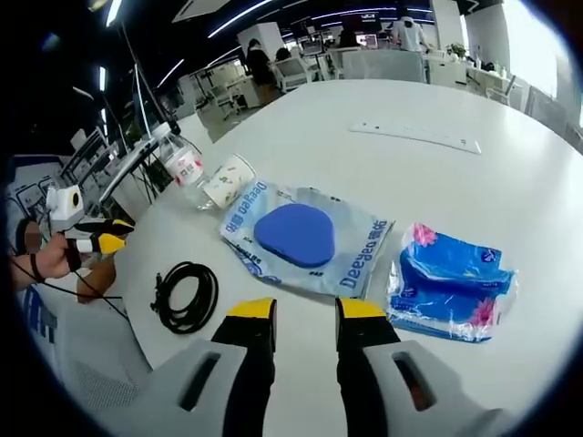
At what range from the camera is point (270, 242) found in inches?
8.85

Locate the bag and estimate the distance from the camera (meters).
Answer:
[355,238], 0.200 meters

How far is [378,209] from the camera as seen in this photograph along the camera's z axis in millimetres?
228

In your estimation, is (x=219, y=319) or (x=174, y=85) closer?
(x=219, y=319)

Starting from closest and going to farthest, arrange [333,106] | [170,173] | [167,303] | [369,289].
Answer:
[369,289]
[167,303]
[170,173]
[333,106]

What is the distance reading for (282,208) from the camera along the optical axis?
0.256 m

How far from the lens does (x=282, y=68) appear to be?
7.255ft

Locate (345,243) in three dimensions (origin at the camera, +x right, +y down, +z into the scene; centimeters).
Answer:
(4.8, 3.2, 19.9)

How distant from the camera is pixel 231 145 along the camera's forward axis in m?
0.516

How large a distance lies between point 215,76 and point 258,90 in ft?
6.050

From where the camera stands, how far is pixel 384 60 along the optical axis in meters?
0.679

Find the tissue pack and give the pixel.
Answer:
(451, 282)

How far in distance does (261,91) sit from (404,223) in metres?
3.735

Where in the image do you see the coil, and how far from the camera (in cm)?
(187, 297), 21.2 cm

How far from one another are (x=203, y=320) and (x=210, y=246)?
116 mm

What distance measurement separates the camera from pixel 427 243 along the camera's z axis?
17.3cm

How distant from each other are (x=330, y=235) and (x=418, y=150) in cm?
23.6

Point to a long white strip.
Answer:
(419, 137)

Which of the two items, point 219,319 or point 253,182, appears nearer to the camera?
point 219,319

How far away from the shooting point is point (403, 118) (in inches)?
14.65

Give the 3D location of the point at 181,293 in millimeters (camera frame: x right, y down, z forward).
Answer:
(-169, 115, 218)
